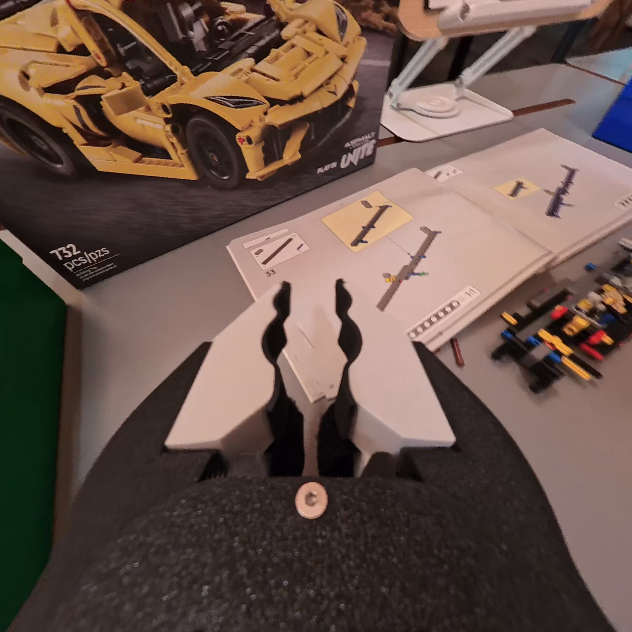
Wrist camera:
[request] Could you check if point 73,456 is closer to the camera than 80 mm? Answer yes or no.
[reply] No
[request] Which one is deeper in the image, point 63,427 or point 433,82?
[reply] Point 433,82
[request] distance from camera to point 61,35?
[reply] 152 mm
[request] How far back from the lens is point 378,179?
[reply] 353 mm
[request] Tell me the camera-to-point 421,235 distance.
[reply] 279 mm
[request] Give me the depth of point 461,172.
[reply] 352 mm
